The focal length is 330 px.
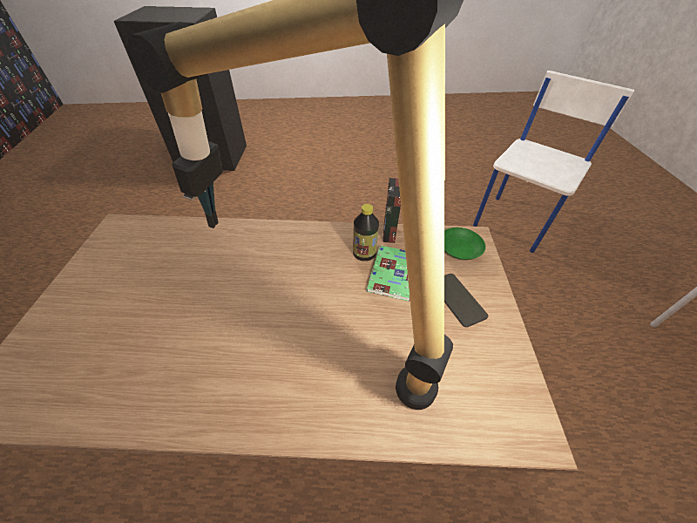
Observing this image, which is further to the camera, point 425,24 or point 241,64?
point 241,64

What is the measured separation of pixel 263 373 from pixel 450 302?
1.619 ft

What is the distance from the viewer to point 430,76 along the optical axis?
28.5 cm

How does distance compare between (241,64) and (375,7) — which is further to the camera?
(241,64)

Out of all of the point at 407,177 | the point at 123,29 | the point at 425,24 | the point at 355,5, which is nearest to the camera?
the point at 425,24

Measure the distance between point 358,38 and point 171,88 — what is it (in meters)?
0.281

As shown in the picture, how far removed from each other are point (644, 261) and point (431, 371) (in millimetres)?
2220

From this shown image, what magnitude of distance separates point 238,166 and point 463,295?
233.1 centimetres

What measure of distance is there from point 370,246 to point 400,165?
23.04 inches

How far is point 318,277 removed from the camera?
93.1cm

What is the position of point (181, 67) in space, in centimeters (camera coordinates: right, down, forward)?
(-20.7, -24.1, 41.2)

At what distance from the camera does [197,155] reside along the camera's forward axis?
0.537 metres

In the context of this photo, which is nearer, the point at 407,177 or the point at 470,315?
the point at 407,177

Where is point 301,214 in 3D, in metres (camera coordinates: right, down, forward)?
(-0.321, -0.321, 2.285)

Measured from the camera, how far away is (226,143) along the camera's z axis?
2.465 m

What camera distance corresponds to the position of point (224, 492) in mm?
1215

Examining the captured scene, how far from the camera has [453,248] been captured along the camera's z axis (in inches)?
39.72

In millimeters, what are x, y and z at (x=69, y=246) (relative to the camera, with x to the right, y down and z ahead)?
(-1728, -94, 2054)

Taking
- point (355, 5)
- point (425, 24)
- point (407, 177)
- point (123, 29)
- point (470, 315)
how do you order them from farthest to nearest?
point (123, 29) > point (470, 315) > point (407, 177) > point (355, 5) > point (425, 24)

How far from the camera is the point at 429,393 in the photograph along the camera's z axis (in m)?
0.681

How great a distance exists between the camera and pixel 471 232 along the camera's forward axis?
1.025 metres

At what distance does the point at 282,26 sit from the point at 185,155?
306 millimetres

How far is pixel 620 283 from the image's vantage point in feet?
6.255
